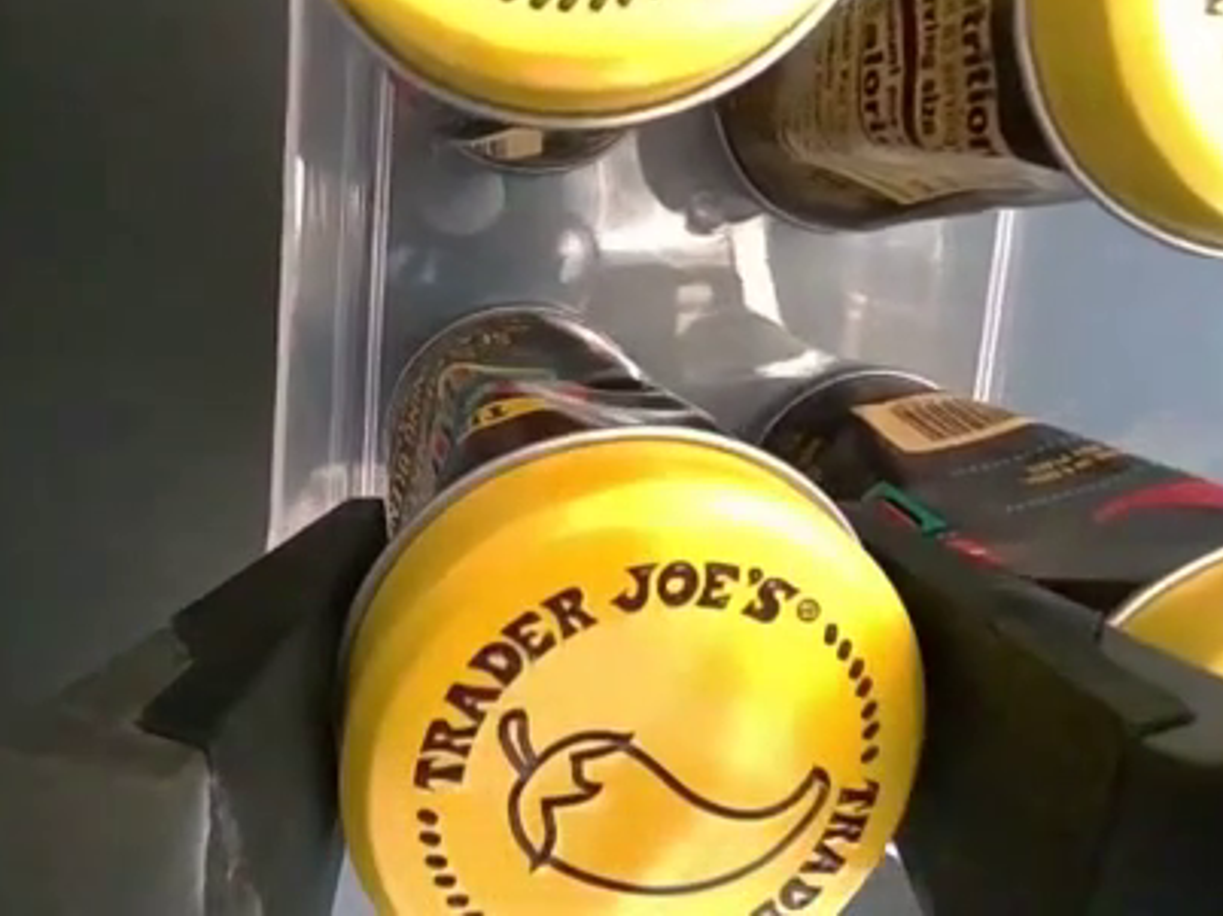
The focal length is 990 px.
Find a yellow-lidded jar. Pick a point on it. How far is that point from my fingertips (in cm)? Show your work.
Where the fingertips would meet: at (605, 542), depth ~ 10.9 cm
Yellow-lidded jar: at (625, 704), depth ~ 7.7 cm
Forward = object depth - fingertip depth = 7.7 - 10.9 = -3.2 cm
Right of the fingertips ~ -0.1 cm
Down from the fingertips ~ 0.7 cm
Straight-line distance = sqrt(forward**2 + right**2 + down**2) = sqrt((-3.2)**2 + (-0.1)**2 + 0.7**2) = 3.3 cm
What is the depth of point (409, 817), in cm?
7.8
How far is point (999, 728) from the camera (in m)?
0.07
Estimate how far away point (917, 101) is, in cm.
10.8
